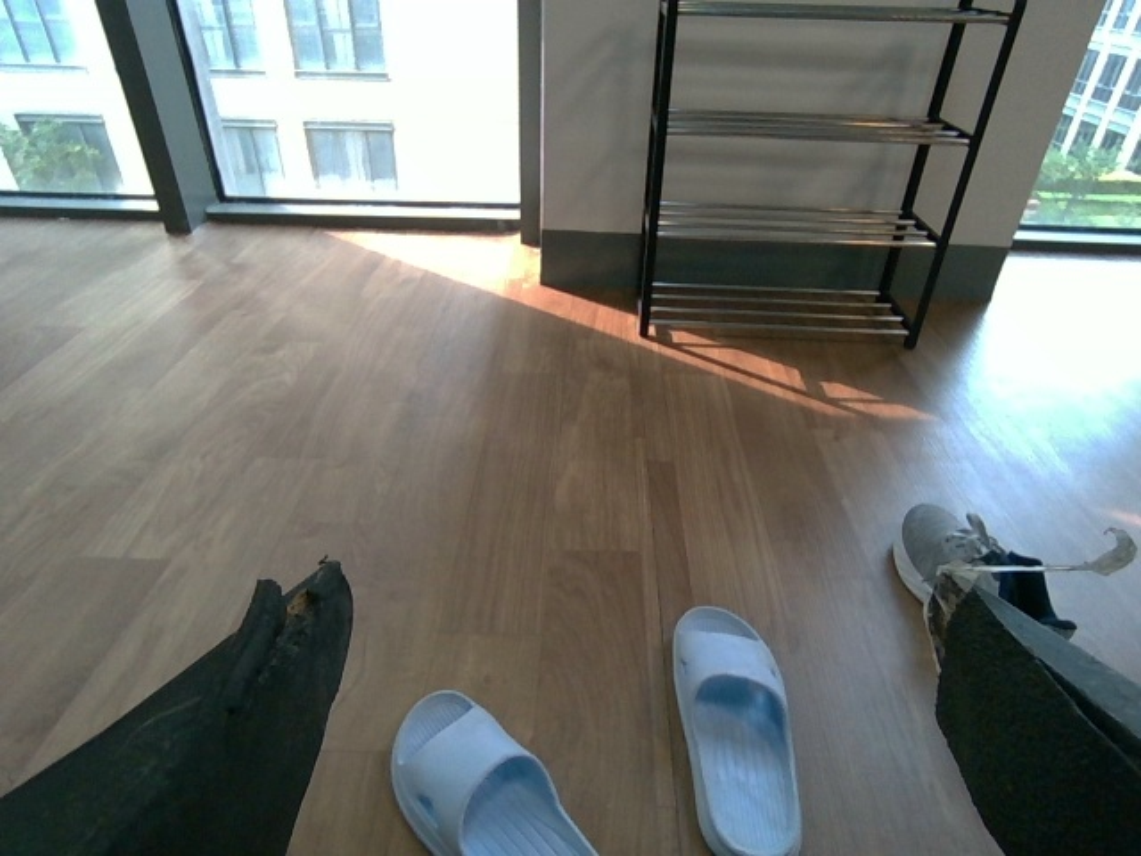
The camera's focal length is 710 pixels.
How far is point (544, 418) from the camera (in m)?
1.053
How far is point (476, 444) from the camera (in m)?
0.993
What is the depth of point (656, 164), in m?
1.186
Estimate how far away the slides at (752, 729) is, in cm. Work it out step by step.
Physical span ≈ 9.2 cm
Endpoints: (687, 741), (791, 723)
Span in pixels = √((791 - 687)² + (741 - 723)²) = 106 px
Distance = focal length × physical span / span in pixels = 710 × 9.2 / 106 = 61.6 cm
